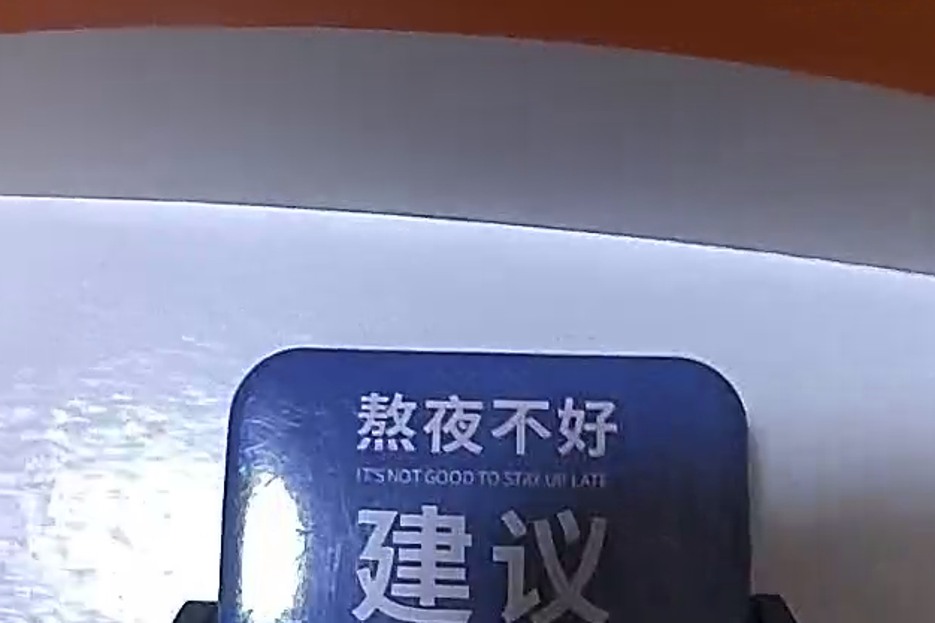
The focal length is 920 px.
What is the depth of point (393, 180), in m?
0.129
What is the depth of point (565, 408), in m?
0.106
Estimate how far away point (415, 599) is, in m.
0.103
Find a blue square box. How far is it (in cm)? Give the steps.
Position in the image: (484, 566)
Opposite edges: (220, 608), (743, 620)
Apparent span = sqrt((743 - 220)**2 + (620 - 608)**2) = 523 px
Actual span ~ 6.1 cm
Depth = focal length * actual span / apparent span = 920 * 6.1 / 523 = 10.7 cm
